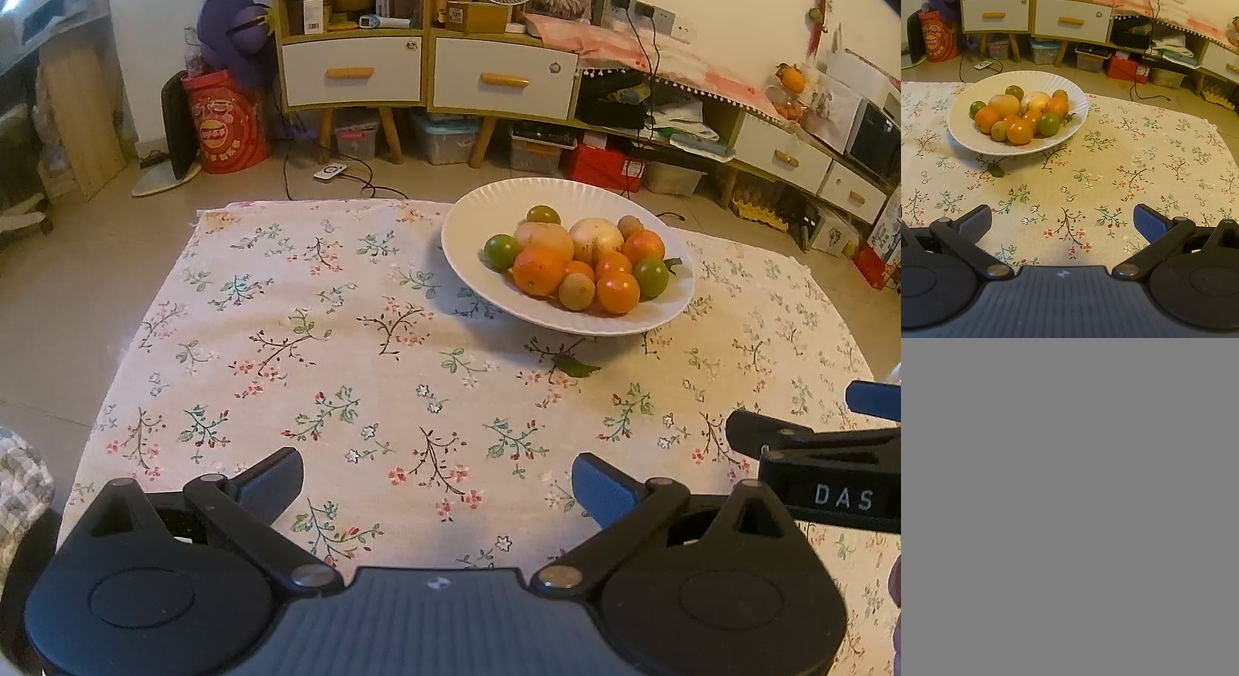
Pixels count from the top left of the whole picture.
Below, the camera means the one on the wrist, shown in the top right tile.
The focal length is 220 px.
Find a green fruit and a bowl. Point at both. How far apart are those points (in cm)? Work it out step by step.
Green fruit: pixel (1049, 124), depth ≈ 27.4 cm
Bowl: pixel (1017, 148), depth ≈ 26.1 cm
Gap in the image plane ≈ 4.9 cm
Depth gap = 27.4 - 26.1 = 1.3 cm
Total distance = √(gap in the image plane² + depth gap²) = √(4.9² + 1.3²) = 5.1 cm
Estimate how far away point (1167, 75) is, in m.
1.080
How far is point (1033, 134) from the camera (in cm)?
29.6
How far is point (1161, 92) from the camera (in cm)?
108.7
